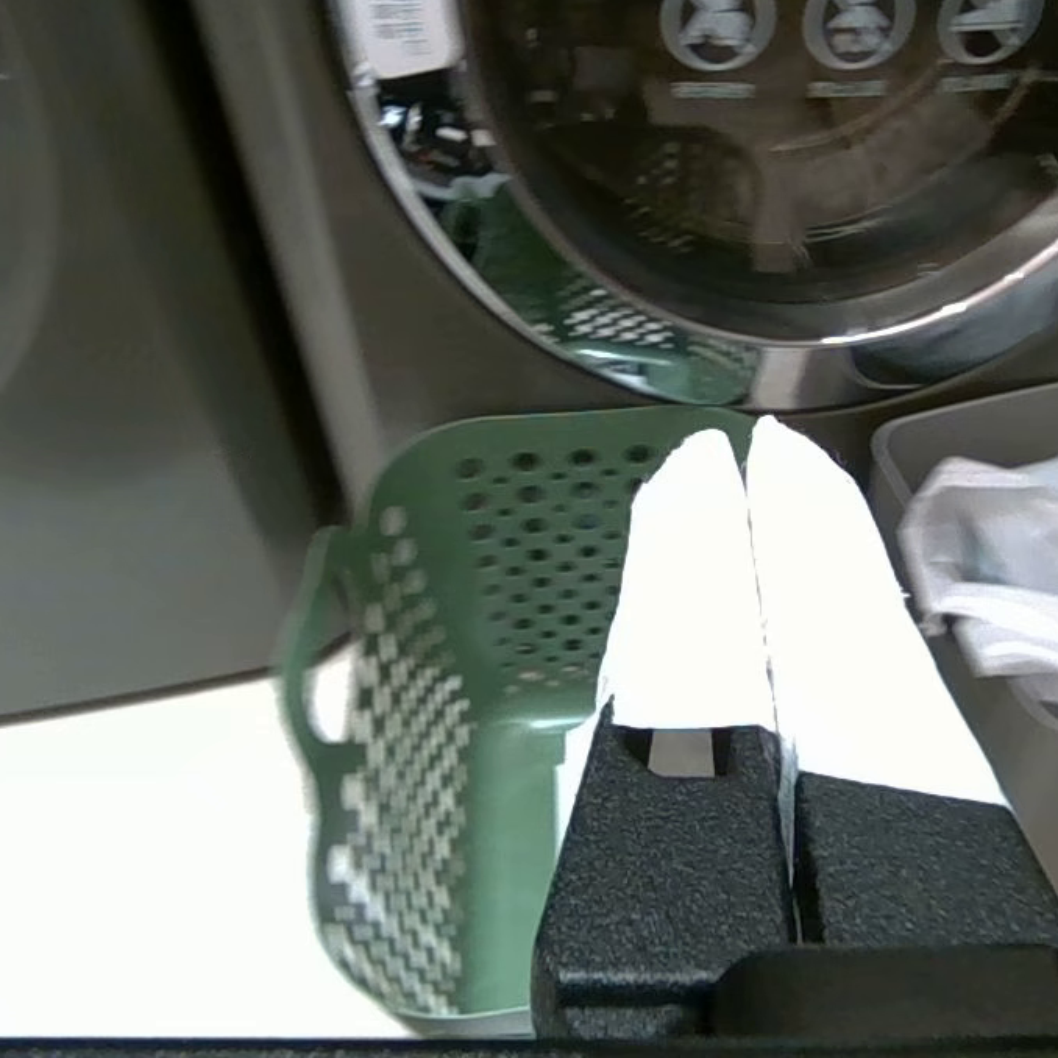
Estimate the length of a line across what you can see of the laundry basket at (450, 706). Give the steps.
True size ≈ 35.8 cm
Opposite edges: (350, 978), (558, 414)
Apparent size = √((558 − 350)² + (978 − 414)²) = 601 px
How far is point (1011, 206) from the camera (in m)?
0.624
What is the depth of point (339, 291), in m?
0.615
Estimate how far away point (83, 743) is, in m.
0.853
